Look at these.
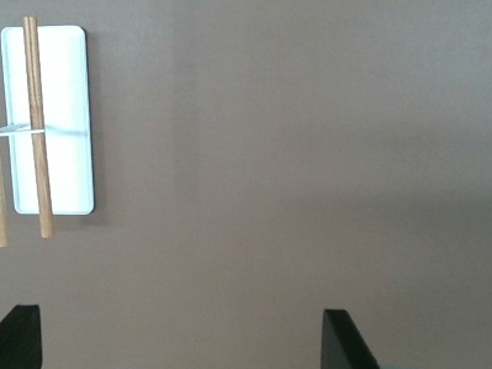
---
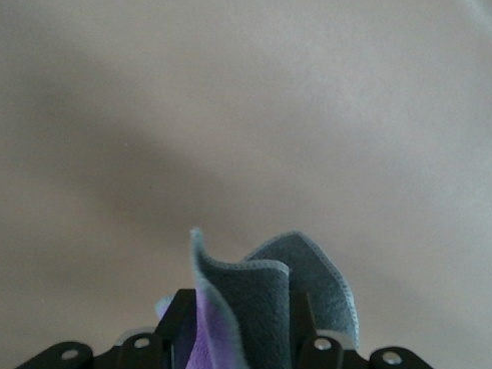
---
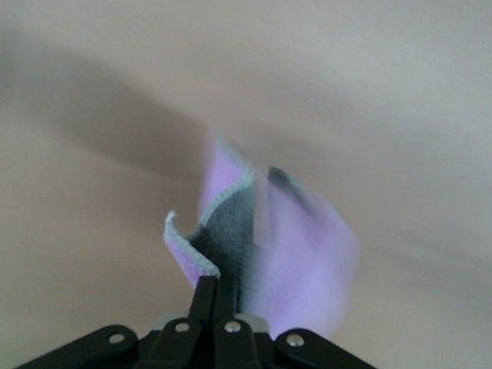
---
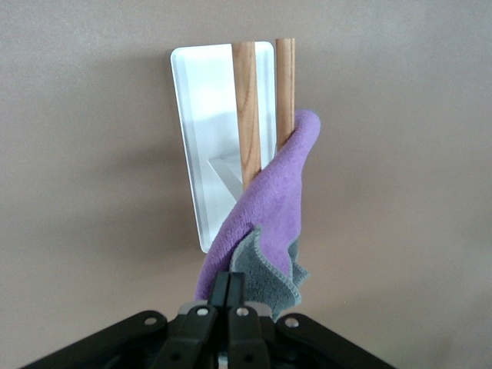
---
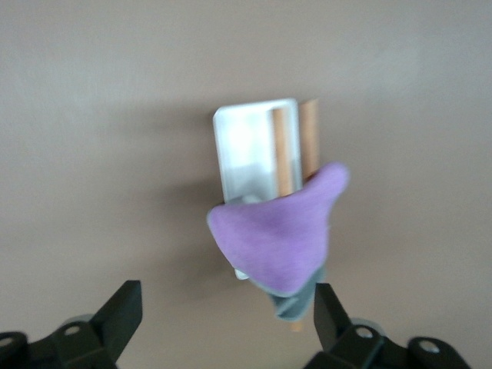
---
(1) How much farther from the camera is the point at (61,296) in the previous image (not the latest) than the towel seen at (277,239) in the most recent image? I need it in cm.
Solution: 6.0 cm
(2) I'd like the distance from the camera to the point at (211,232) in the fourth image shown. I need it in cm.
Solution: 37.3 cm
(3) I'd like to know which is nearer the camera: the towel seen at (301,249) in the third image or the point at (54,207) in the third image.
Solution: The towel seen at (301,249) in the third image
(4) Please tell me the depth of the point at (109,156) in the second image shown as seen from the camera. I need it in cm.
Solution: 44.3 cm
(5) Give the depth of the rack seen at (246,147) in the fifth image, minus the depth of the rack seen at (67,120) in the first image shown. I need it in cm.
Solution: -20.6 cm
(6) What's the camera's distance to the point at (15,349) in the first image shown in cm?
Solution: 13.0 cm
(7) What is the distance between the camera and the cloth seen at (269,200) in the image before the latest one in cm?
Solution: 18.8 cm
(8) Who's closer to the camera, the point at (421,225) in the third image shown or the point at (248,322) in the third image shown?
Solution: The point at (248,322) in the third image shown
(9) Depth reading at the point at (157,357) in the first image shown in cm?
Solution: 66.8 cm
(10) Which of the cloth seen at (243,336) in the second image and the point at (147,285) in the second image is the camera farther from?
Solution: The point at (147,285) in the second image
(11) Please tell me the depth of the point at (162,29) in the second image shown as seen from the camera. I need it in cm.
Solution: 38.7 cm
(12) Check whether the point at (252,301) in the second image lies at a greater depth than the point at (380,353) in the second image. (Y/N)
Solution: Y
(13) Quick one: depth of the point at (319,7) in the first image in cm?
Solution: 56.9 cm
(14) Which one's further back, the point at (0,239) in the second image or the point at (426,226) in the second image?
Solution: The point at (426,226) in the second image
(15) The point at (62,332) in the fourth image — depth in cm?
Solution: 37.1 cm
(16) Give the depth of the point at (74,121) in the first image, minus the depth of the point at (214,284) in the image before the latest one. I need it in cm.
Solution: 44.3 cm
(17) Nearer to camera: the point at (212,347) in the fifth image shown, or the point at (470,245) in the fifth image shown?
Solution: The point at (212,347) in the fifth image shown
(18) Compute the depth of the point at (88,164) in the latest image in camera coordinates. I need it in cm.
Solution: 34.4 cm
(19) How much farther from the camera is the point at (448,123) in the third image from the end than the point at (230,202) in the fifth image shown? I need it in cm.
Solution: 11.9 cm
